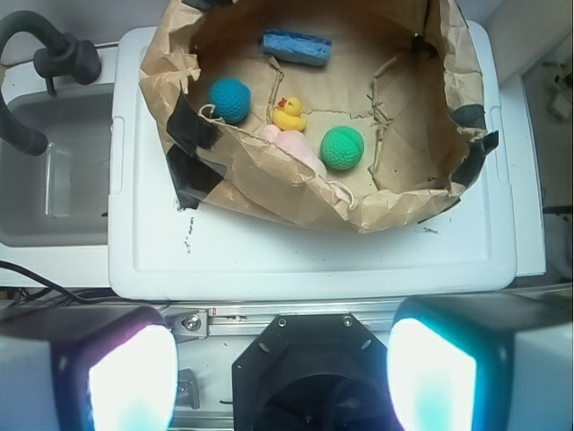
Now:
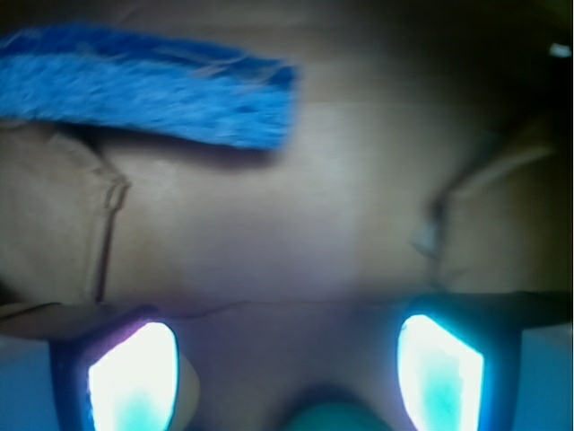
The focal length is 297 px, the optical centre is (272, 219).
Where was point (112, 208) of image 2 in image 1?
[276, 82]
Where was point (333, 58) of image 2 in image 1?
[341, 43]
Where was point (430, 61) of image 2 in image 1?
[371, 43]
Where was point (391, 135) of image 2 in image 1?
[359, 64]
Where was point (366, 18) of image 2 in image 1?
[350, 32]
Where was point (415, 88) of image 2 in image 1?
[366, 51]
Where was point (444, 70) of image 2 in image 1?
[376, 45]
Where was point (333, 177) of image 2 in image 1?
[340, 76]
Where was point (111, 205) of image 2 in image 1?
[276, 81]
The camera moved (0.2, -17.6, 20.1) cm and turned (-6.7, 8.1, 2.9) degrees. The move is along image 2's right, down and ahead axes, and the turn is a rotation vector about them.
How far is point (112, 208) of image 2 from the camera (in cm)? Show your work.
Same point in image 1: (276, 82)
Lens distortion: small
With the camera's turn undone = (276, 82) rotated by (6.7, -8.1, -2.9) degrees = (224, 37)
Parallax in y = 37 − 208 = -171 px
Pixels from centre = 37 − 219 = -182 px
Depth = (focal length × move down − pixels from centre × move ahead) / parallax = (297 × (-17.6) − (-182) × 20.1) / (-171) = (-5227.2 − (-3658.2)) / (-171) = -1569 / (-171) = 9.2 cm
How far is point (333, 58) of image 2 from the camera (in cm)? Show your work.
Same point in image 1: (341, 43)
Lens distortion: too large to triangulate
Estimated depth ≈ 8.9 cm
